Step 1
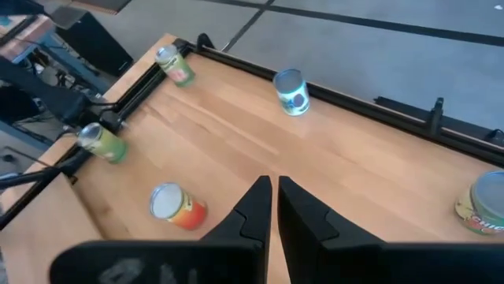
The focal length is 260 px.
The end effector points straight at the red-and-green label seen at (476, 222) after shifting 29.2 cm right and 16.8 cm down.
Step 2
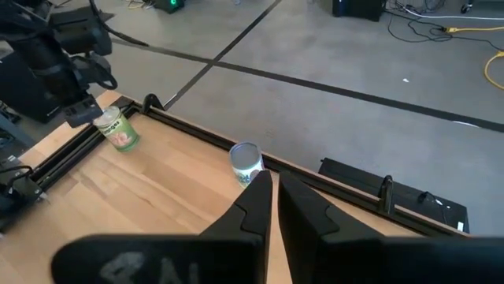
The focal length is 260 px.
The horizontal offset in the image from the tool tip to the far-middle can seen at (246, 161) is 2.3 cm left.
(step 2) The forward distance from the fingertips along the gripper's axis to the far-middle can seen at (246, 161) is 34.9 cm.
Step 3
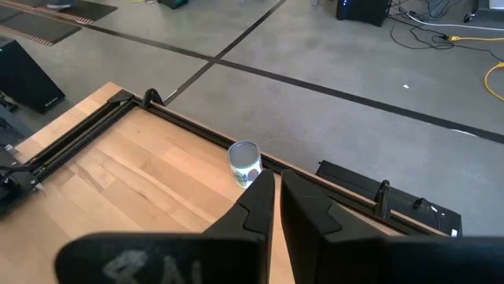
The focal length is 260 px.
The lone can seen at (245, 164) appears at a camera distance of 48.4 cm.
